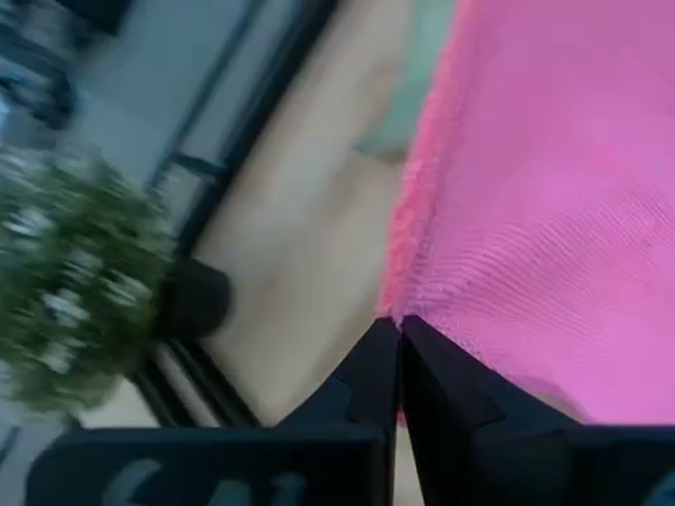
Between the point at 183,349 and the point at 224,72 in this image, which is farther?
the point at 224,72

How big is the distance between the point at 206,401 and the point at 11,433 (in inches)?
103.38

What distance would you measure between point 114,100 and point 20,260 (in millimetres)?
2439

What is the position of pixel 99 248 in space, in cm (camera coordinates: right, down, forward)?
(-14.9, -0.3, 29.0)

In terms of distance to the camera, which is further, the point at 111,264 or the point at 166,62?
the point at 166,62

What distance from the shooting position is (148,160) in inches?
82.92

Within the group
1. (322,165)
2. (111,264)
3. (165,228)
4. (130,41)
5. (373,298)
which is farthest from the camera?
(130,41)

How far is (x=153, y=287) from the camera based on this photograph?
0.30 m

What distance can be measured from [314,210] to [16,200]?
0.21 metres

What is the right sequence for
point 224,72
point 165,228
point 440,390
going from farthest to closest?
point 224,72 > point 165,228 > point 440,390

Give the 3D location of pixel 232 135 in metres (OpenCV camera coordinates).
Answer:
(-0.100, -0.113, 0.442)

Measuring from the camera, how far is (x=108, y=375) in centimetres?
29.8

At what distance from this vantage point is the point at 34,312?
0.876ft

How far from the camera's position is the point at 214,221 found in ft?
1.52

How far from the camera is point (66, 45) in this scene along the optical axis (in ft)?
8.71

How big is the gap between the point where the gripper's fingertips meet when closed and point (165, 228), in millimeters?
244

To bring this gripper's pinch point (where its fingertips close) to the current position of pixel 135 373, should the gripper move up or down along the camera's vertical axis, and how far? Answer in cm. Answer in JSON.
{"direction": "down", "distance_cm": 9.8}

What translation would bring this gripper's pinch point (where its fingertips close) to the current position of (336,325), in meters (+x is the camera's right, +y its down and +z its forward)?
(-0.014, 0.037, 0.253)

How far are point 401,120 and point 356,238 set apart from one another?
102mm

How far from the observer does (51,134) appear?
8.522ft

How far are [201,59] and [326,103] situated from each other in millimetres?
1869

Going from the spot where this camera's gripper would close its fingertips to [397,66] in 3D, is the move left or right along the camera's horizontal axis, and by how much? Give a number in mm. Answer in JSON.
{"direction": "right", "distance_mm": 36}

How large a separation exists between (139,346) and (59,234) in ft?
0.29

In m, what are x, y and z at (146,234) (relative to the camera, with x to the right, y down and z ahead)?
(-0.126, -0.013, 0.305)

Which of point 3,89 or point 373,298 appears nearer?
point 373,298

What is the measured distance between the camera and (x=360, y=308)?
0.35 meters

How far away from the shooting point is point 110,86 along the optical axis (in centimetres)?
240.9
